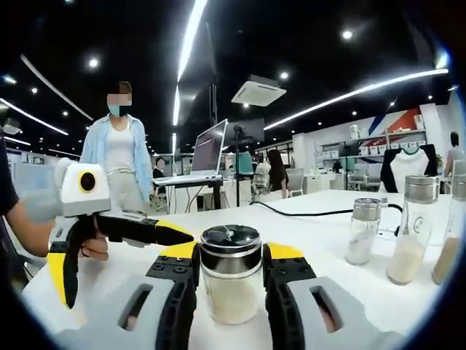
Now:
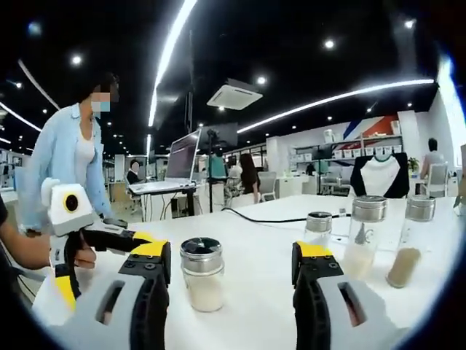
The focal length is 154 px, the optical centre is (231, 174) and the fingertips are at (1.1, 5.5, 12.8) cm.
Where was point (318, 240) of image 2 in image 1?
[364, 233]
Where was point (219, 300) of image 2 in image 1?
[250, 311]
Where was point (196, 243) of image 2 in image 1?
[223, 231]
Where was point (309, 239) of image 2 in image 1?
[355, 231]
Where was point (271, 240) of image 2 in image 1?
[308, 235]
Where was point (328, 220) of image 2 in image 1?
[378, 206]
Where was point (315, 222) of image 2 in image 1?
[364, 208]
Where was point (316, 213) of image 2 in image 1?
[363, 199]
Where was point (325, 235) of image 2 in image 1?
[373, 227]
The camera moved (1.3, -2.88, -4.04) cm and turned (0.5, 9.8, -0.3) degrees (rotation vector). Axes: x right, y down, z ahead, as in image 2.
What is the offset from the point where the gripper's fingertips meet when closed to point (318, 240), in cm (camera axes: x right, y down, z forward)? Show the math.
Same point in image 1: (364, 233)
Lens distortion: too large to triangulate
Depth by eye ≈ 19.5 cm
Right of the camera ≈ 13.4 cm
Down from the camera ≈ 10.2 cm
From the fingertips = (right, down, depth) − fingertips = (13.4, 10.2, 19.5) − (1.1, 5.5, 12.8) = (12.3, 4.7, 6.7) cm
Between the fingers? no
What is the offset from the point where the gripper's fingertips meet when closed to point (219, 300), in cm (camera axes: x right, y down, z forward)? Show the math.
Same point in image 1: (250, 311)
Lens distortion: too large to triangulate
Depth by eye ≈ 13.4 cm
Right of the camera ≈ -1.4 cm
Down from the camera ≈ 14.6 cm
From the fingertips = (right, down, depth) − fingertips = (-1.4, 14.6, 13.4) − (1.1, 5.5, 12.8) = (-2.5, 9.1, 0.6) cm
Between the fingers? no
